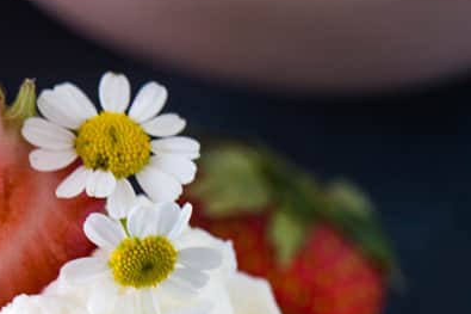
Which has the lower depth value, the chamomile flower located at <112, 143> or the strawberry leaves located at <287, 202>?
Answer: chamomile flower
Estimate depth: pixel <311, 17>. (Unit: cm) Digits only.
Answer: 38.3
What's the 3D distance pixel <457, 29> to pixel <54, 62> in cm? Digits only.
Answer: 7.6
